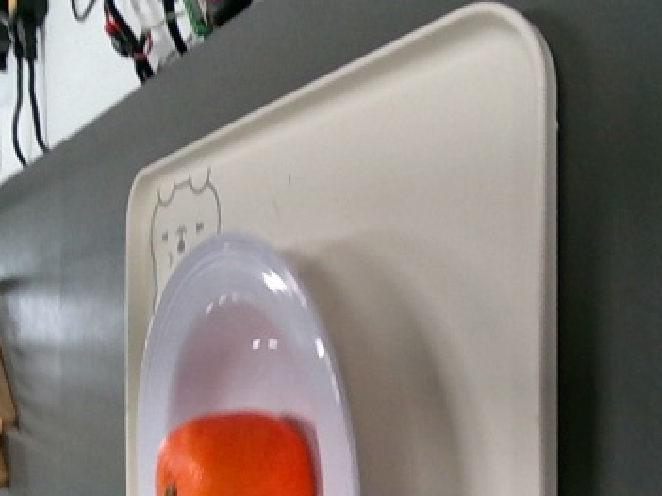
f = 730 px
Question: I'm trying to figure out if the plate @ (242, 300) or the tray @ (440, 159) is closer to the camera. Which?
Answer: the tray

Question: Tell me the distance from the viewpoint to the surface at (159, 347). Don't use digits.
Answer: forty-one centimetres

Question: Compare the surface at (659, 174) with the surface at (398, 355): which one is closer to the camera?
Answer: the surface at (659, 174)

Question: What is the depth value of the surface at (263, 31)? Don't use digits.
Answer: forty centimetres

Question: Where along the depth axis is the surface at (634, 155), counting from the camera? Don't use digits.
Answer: twenty centimetres

